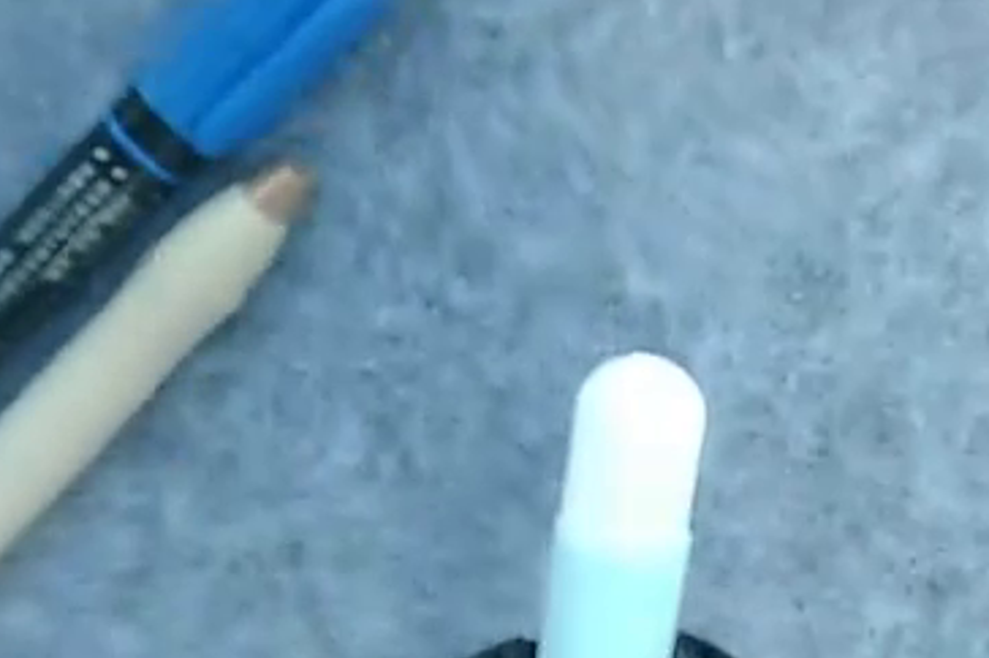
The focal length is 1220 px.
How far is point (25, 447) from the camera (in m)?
0.149
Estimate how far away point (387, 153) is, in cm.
14.5
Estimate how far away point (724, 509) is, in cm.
15.2
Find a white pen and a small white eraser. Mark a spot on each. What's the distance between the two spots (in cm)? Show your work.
White pen: pixel (623, 526), depth ≈ 11.4 cm
Small white eraser: pixel (637, 449), depth ≈ 11.2 cm
Difference across the image ≈ 0.7 cm
Depth difference = 11.4 − 11.2 = 0.2 cm
Straight-line distance = √(difference across the image² + depth difference²) = √(0.7² + 0.2²) = 0.7 cm
